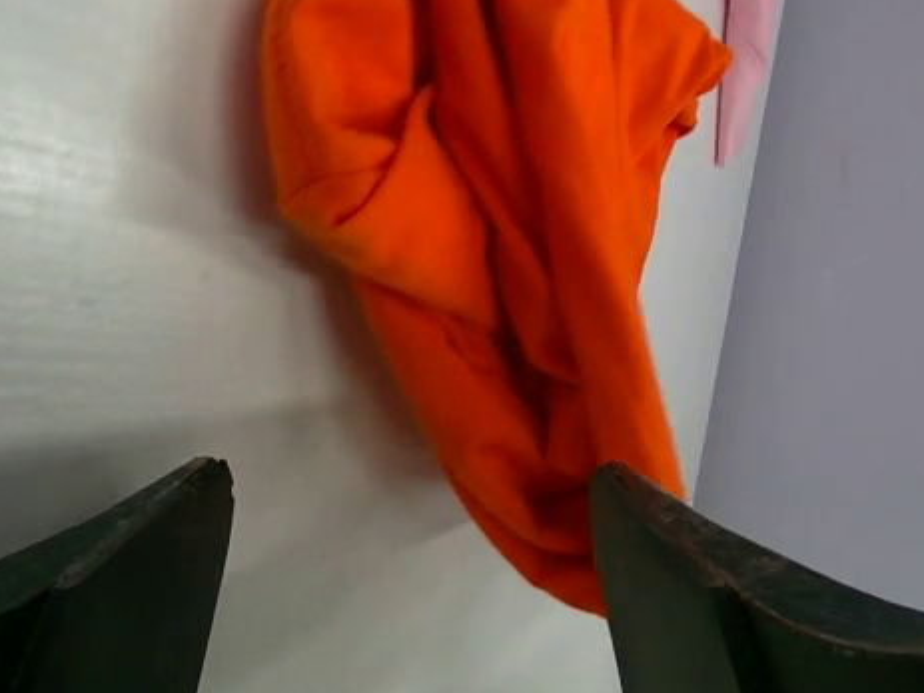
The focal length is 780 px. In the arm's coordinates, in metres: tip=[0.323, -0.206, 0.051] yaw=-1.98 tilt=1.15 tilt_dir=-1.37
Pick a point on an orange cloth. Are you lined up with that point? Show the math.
Orange cloth: pixel (483, 80)
Going straight down, the gripper lands at: (235, 434)
Offset right in the image ≈ 0.056 m
Offset up in the image ≈ 0.072 m
Image right, in the arm's axes = (cos(yaw), sin(yaw)) = (cos(-1.98), sin(-1.98)) = (-0.398, -0.917)
Image up, in the arm's axes = (-sin(yaw), cos(yaw)) = (0.917, -0.398)
Move = offset right × image right + offset up × image up = 0.056 × (-0.398, -0.917) + 0.072 × (0.917, -0.398) = (0.044, -0.080) m
Goal = tip + move = (0.323, -0.206) + (0.044, -0.080) = (0.367, -0.286) m
Length of the move = √(0.044² + (-0.080)²) = 0.091 m
Lined up (within 0.02 m)? 0.091 ≥ 0.02, so no
